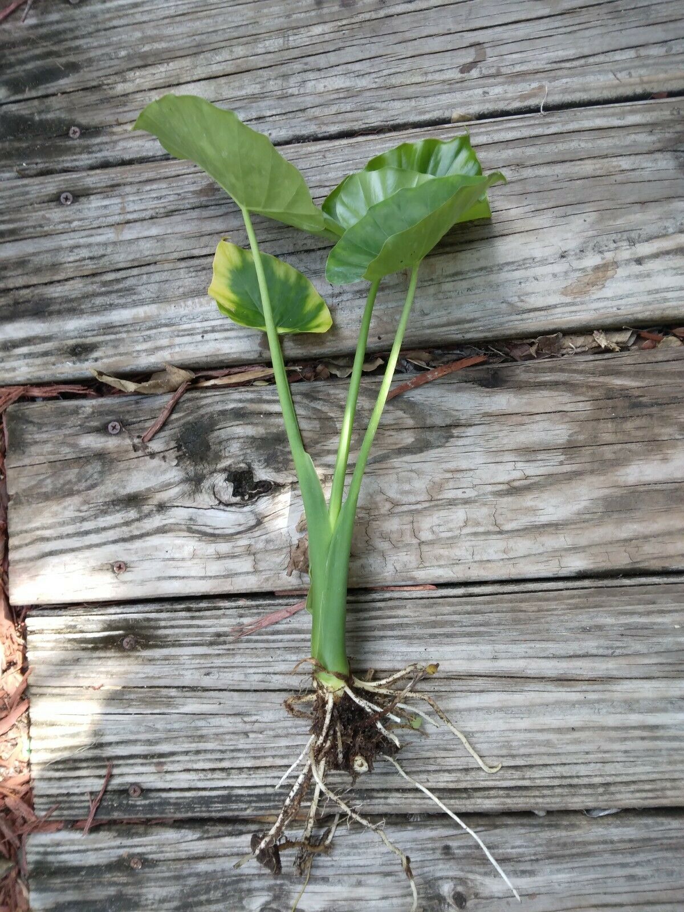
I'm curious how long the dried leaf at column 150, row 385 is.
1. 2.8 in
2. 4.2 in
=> 1.
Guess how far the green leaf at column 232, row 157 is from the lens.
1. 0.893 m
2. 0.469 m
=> 2.
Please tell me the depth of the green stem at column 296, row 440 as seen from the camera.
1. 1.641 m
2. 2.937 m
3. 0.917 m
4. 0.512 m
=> 4.
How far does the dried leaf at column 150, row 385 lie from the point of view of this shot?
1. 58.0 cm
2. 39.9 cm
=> 1.
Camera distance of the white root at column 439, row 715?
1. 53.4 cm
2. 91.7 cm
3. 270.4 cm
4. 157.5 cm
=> 1.
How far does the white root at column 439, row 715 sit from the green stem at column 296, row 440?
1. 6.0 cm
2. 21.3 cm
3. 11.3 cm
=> 2.
